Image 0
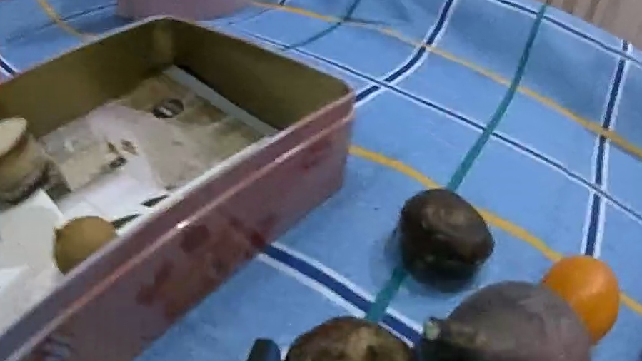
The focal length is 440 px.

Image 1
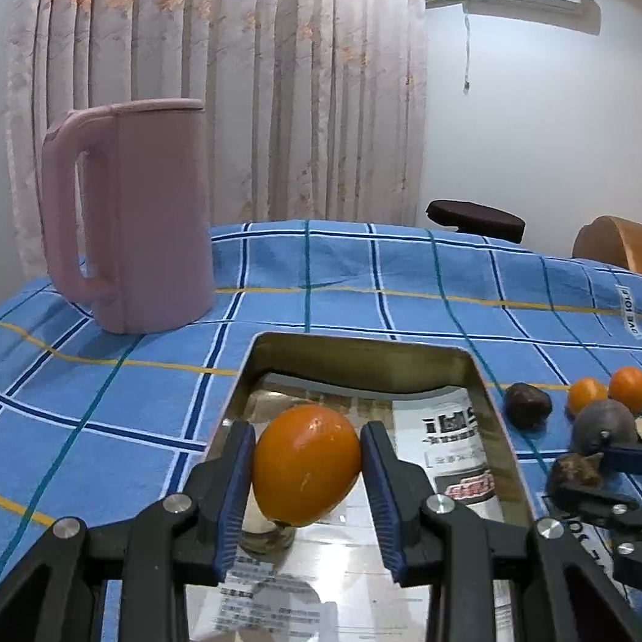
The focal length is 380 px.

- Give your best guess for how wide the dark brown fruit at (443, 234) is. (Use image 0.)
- About 1.5in.
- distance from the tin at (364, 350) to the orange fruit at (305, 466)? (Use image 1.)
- About 6.1in.
